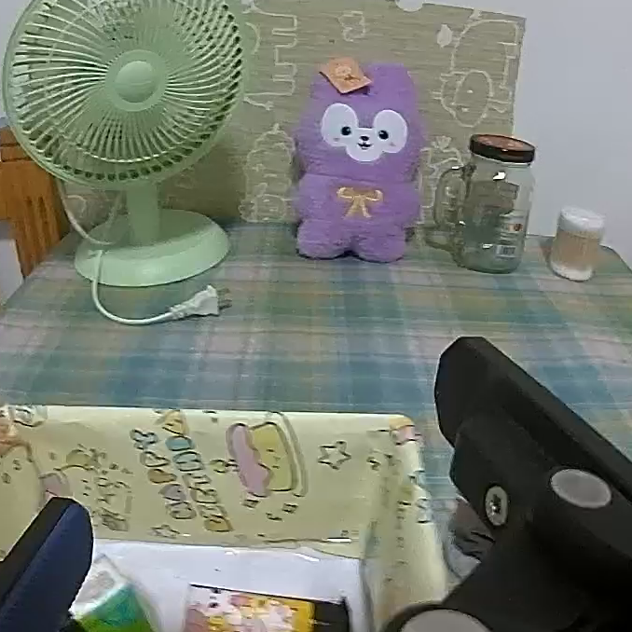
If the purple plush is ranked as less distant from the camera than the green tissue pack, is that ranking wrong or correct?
Wrong
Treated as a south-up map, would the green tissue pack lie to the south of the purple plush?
No
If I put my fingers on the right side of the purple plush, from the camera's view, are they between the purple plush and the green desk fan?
No
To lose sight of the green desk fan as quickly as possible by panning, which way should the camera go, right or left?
Right
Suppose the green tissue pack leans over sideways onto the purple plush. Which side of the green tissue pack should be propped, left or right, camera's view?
Right
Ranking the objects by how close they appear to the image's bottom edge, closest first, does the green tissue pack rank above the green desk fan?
Yes
